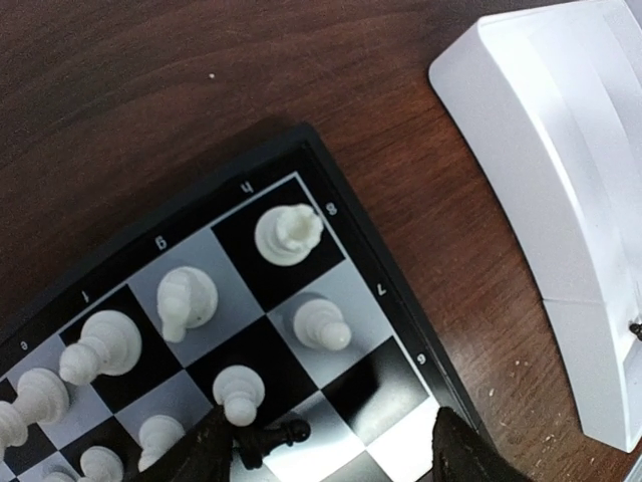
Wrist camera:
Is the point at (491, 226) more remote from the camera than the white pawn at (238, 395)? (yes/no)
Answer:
Yes.
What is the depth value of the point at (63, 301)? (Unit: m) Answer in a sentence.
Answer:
It's 0.083 metres away.
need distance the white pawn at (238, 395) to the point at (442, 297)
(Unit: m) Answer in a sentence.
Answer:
That's roughly 0.094 metres.
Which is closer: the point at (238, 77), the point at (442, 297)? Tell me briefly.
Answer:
The point at (238, 77), by the look of it.
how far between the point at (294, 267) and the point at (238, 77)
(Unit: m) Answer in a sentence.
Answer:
They're about 0.078 metres apart.
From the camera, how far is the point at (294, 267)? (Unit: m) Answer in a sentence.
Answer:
I'd estimate 0.105 metres.
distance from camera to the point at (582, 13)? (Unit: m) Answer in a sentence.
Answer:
The depth is 0.166 metres.
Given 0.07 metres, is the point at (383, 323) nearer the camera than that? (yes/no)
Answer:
No.
